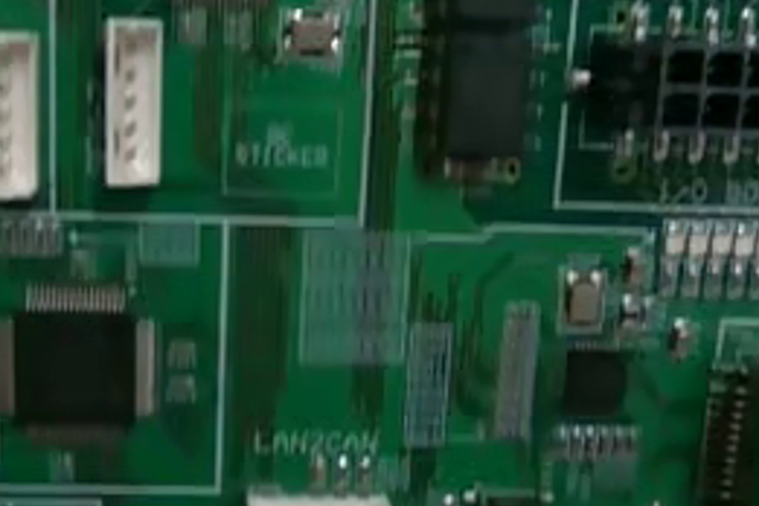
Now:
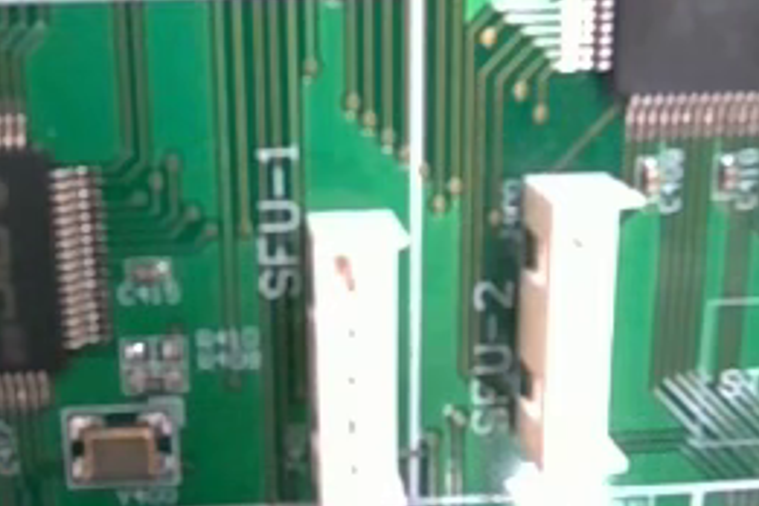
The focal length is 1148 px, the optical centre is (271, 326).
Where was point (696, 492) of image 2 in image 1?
[225, 223]
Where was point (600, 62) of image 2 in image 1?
out of view
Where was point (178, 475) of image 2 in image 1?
out of view
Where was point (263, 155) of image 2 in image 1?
out of view
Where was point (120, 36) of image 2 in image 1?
out of view
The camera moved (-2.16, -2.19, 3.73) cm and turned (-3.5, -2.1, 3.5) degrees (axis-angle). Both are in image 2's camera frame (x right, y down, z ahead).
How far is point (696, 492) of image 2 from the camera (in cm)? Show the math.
Same point in image 1: (225, 223)
Lens distortion: small
Corrected for the turn = (225, 223) rotated by (3.5, 2.1, -3.5) degrees = (259, 154)
Parallax in x = 259 - 696 = -437 px
Pixels from centre = 259 - 271 = -12 px
Depth = (focal length * move right - pixels from centre * move ahead) / parallax = (1148 * (-2.16) - (-12) * 3.73) / (-437) = (-2479.68 - (-44.76)) / (-437) = -2434.92 / (-437) = 5.6 cm
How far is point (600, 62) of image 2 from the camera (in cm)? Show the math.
Same point in image 1: out of view, so can't triangulate
Depth by eye: about 4.8 cm
